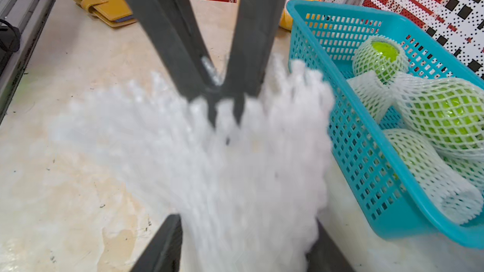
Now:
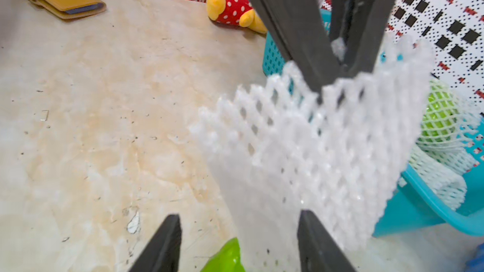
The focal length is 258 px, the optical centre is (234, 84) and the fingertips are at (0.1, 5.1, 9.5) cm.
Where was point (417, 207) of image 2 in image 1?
[416, 213]
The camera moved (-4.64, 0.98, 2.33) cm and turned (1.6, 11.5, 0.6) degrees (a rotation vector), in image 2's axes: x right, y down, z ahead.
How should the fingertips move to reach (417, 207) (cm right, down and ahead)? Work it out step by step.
Same point in image 1: (416, 213)
Lens distortion: small
With the camera's turn undone = (416, 213) rotated by (-1.6, -11.5, -0.6) degrees = (350, 206)
Parallax in x = 350 - 417 = -67 px
Pixels from centre = 350 - 234 = 116 px
Depth = (focal length · move right - pixels from centre · move ahead) / parallax = (258 · (-4.64) - 116 · 2.33) / (-67) = (-1197.12 - 270.28) / (-67) = -1467.4 / (-67) = 21.9 cm
Right of the camera ≈ 15.5 cm
Down from the camera ≈ 9.7 cm
Offset = (right, down, depth) - fingertips = (15.5, 9.7, 21.9) - (0.1, 5.1, 9.5) = (15.4, 4.6, 12.4) cm
Between the fingers? no
